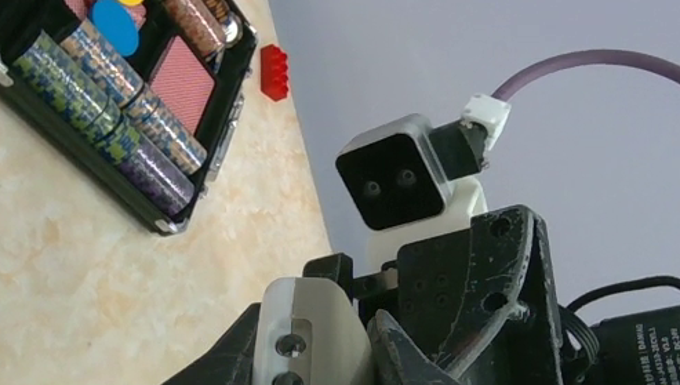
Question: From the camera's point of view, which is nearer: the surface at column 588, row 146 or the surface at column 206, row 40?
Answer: surface at column 206, row 40

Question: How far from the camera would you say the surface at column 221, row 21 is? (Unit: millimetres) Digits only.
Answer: 655

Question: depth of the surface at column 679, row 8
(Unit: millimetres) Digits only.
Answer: 680

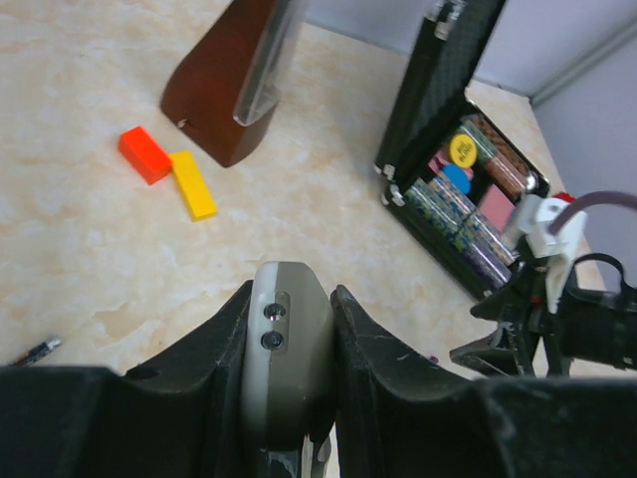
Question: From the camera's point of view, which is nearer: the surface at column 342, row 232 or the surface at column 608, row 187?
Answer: surface at column 342, row 232

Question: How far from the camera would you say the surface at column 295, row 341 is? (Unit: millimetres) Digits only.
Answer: 98

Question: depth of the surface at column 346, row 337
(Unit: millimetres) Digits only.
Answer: 98

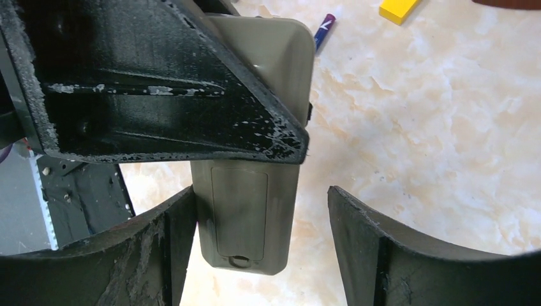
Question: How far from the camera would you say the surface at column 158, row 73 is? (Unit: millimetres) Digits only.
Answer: 84

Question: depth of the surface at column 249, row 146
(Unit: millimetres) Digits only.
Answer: 95

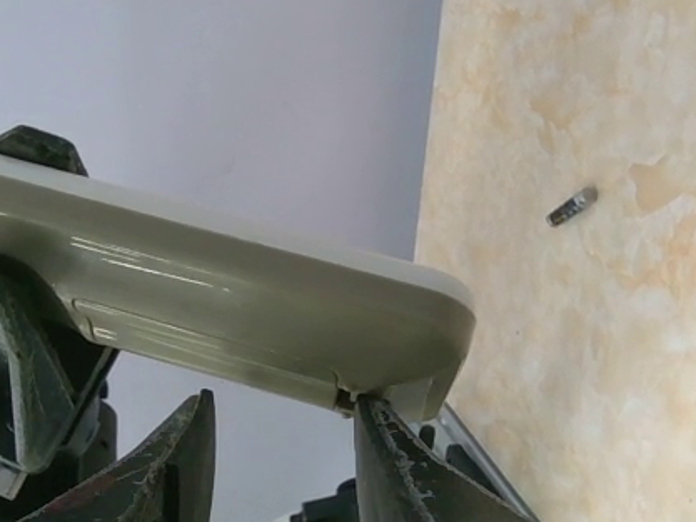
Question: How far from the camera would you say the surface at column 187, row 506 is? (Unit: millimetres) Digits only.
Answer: 101

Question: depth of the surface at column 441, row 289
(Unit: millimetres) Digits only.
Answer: 134

